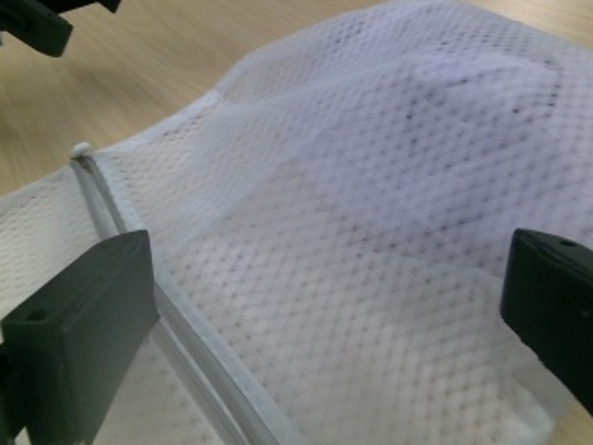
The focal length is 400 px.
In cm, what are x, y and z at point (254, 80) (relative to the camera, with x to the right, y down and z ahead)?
(-3.0, -10.0, 28.3)

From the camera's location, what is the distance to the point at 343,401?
0.500 ft

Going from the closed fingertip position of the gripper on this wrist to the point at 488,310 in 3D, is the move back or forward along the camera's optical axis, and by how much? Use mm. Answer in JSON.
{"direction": "forward", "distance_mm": 44}

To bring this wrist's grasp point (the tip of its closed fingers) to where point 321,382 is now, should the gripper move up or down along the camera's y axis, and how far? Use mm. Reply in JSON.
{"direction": "down", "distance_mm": 56}

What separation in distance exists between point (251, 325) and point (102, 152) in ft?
0.58

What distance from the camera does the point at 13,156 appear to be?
0.28 m

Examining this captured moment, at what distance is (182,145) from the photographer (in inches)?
10.70

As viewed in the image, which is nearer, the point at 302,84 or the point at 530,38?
the point at 530,38

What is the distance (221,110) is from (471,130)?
0.565ft

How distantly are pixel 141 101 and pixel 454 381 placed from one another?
290 mm

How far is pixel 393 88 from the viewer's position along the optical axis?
198 mm

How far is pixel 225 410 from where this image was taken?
15.0cm

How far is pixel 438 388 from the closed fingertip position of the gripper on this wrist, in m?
0.09

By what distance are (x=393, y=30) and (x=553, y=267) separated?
0.711 feet

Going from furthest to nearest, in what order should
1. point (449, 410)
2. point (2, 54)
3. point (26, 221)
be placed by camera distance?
point (2, 54) → point (26, 221) → point (449, 410)

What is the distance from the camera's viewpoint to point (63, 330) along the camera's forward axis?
60mm

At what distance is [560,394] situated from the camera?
0.14m

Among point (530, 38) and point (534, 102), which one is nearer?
point (534, 102)

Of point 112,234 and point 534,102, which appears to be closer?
point 534,102

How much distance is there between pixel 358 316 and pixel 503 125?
100 millimetres

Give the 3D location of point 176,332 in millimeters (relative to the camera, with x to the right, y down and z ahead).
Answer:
(-51, 47, 169)

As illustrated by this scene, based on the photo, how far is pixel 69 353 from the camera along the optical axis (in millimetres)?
61

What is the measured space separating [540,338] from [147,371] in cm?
13.9

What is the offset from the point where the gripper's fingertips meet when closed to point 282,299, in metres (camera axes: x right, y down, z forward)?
(-0.013, 0.027, 0.063)

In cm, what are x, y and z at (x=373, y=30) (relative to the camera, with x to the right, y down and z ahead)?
(5.0, -12.5, 26.2)

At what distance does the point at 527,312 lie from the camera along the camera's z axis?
0.08 m

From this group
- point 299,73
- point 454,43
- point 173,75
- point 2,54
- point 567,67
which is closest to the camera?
point 567,67
